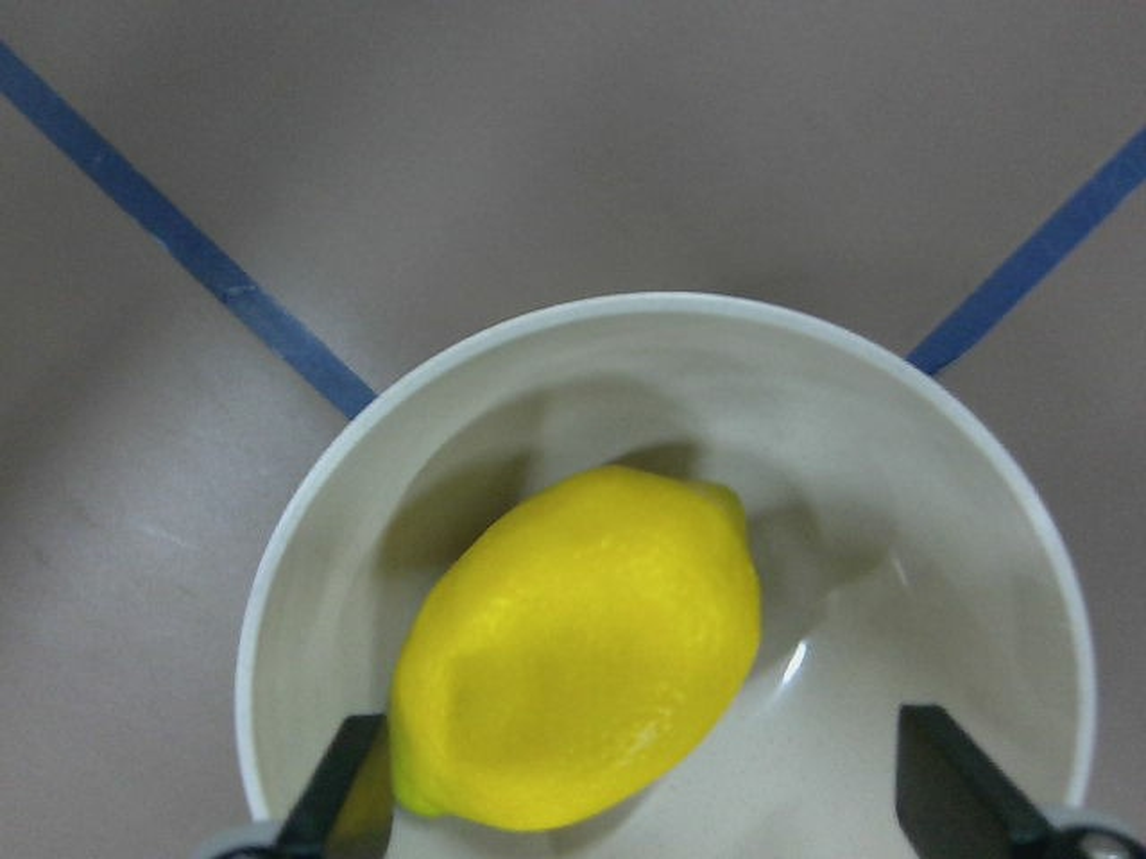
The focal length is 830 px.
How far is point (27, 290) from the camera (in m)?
0.222
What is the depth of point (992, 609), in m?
0.171
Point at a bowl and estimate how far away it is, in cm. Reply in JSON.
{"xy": [860, 457], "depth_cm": 18.1}
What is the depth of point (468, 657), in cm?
16.4
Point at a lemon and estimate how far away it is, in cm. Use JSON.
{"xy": [577, 652], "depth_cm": 16.4}
